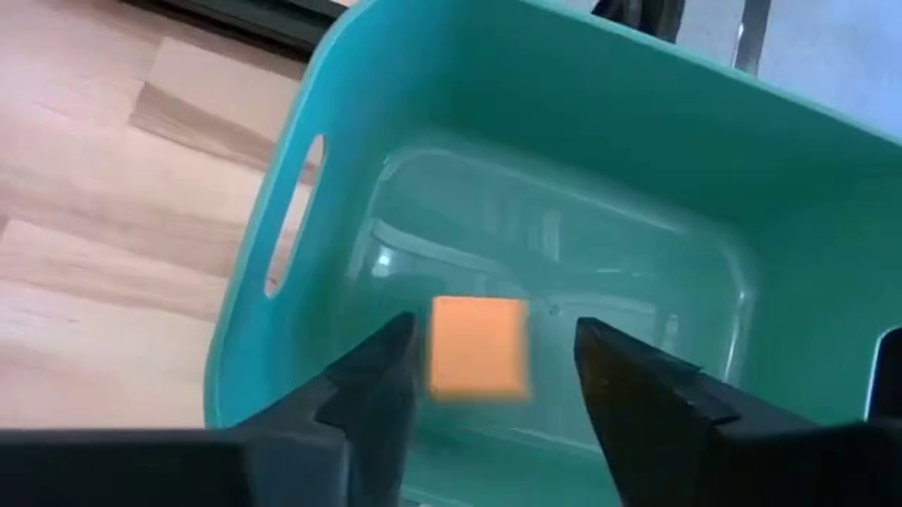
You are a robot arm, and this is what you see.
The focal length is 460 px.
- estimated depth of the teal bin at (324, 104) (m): 0.121
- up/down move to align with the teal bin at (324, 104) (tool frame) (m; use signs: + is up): 0.051
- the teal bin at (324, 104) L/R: left
